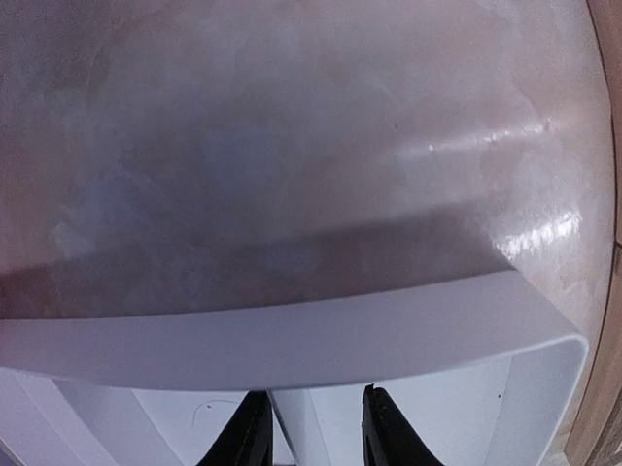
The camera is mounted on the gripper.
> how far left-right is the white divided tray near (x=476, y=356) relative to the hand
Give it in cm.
Just about 3.4 centimetres right.
